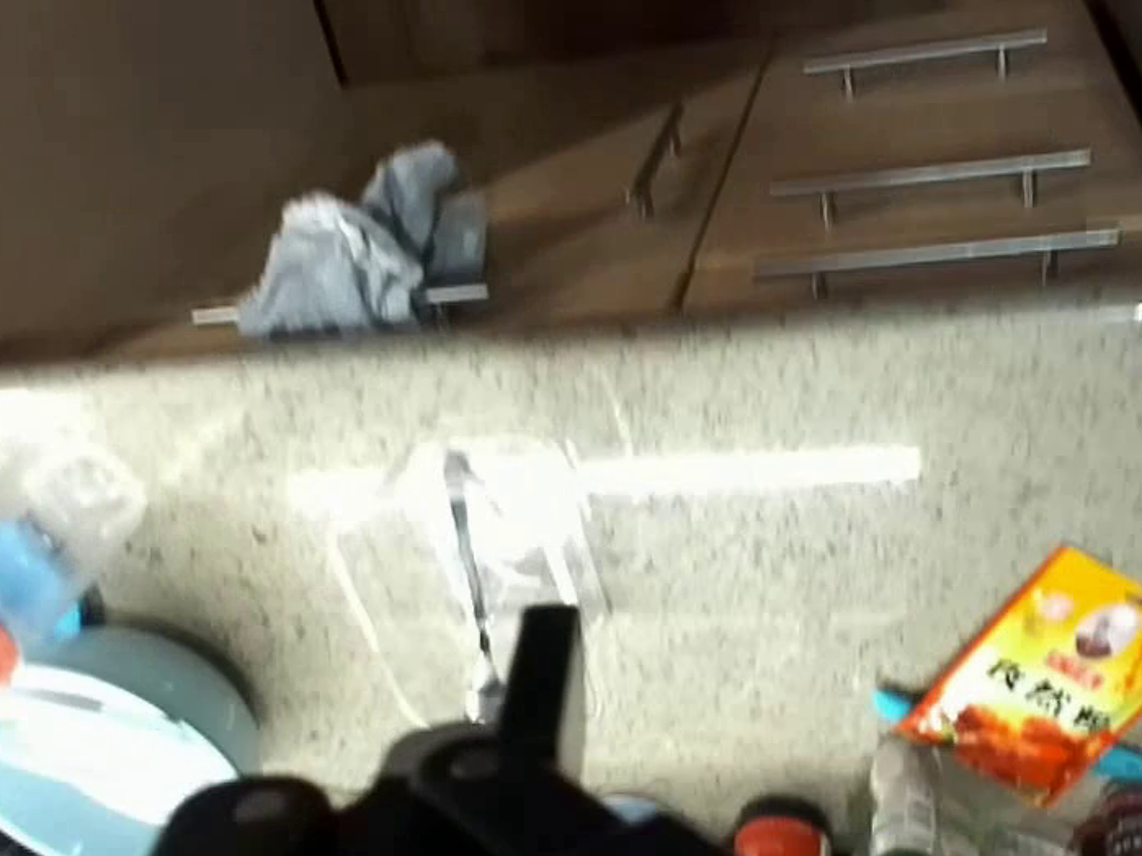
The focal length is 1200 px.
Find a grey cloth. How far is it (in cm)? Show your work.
Location: (350, 250)
Endpoints: (239, 315), (469, 207)
Size in pixels = √((469 - 239)² + (315 - 207)²) = 254 px
Actual size ≈ 16.6 cm
Distance from the camera = focal length · actual size / size in pixels = 1200 · 16.6 / 254 = 78.4 cm
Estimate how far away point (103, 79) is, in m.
0.964
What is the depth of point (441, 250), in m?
0.765
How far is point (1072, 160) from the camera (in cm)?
76.9
